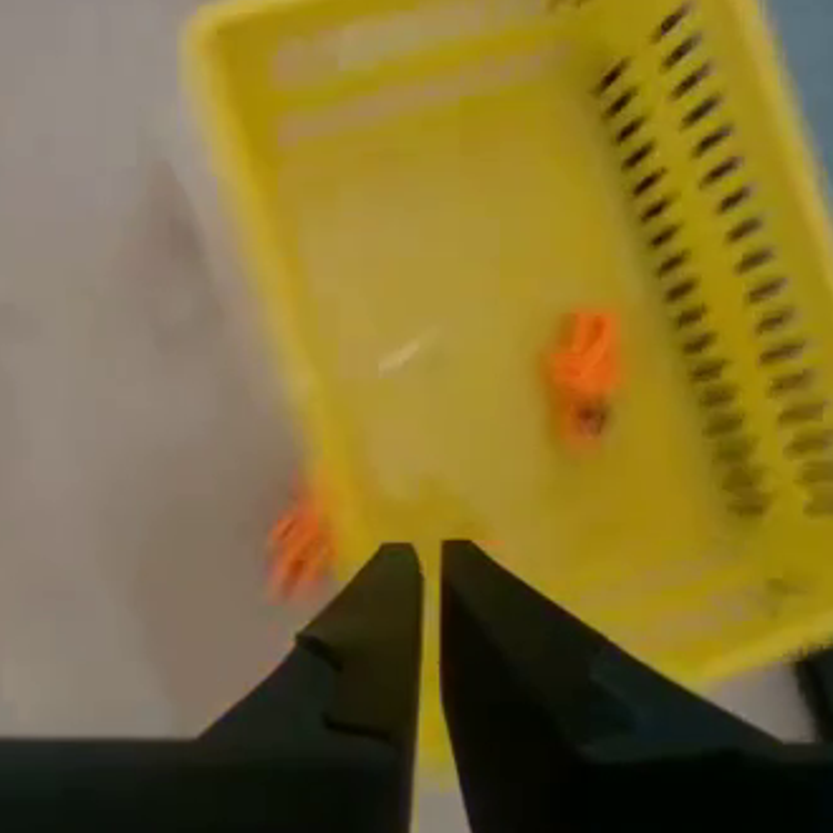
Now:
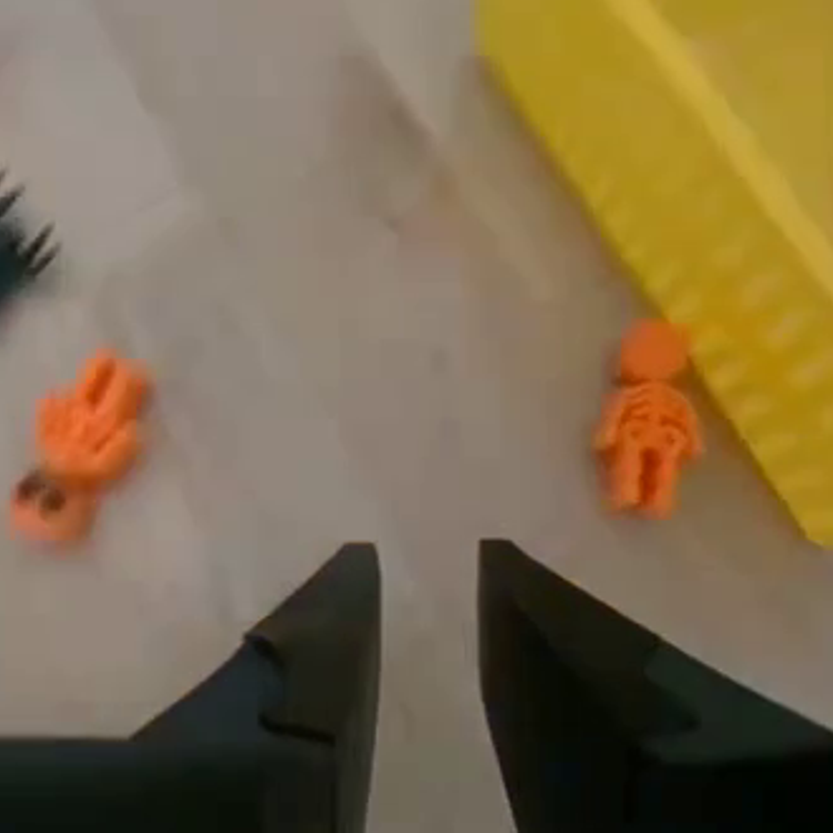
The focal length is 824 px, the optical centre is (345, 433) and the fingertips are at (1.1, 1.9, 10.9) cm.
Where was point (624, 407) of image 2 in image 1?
[291, 519]
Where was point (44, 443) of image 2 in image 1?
out of view
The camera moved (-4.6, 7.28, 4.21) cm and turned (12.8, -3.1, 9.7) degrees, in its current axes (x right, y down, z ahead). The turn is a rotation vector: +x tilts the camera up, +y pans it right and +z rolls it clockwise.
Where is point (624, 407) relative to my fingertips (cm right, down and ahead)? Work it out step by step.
Same point in image 1: (291, 519)
Lens distortion: small
With the camera's turn undone = (291, 519) rotated by (-12.8, 3.1, -9.7) degrees = (366, 716)
Parallax in y = 716 - 407 = 309 px
Pixels from centre = 716 - 433 = 283 px
Depth = (focal length * move down - pixels from centre * move ahead) / parallax = (824 * 7.28 - 283 * 4.21) / 309 = (5998.72 - 1191.43) / 309 = 4807.29 / 309 = 15.6 cm
Right of the camera = (x - centre x) * depth / focal length = (624 - 345) * 15.6 / 824 = 5.3 cm
Down from the camera = (y - centre y) * depth / focal length = (407 - 433) * 15.6 / 824 = -0.5 cm
Offset = (right, down, depth) - fingertips = (5.3, -0.5, 15.6) - (1.1, 1.9, 10.9) = (4.2, -2.4, 4.7) cm
Would closing now pinch that exact spot? no
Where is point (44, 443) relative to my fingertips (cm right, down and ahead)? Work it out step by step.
Same point in image 1: out of view, so can't triangulate
Estimated depth ≈ 14.6 cm
Right of the camera = (x - centre x) * depth / focal length = (44 - 345) * 14.6 / 824 = -5.3 cm
Down from the camera = (y - centre y) * depth / focal length = (443 - 433) * 14.6 / 824 = 0.2 cm
Offset = (right, down, depth) - fingertips = (-5.3, 0.2, 14.6) - (1.1, 1.9, 10.9) = (-6.4, -1.7, 3.7) cm
Would closing now pinch that exact spot? no
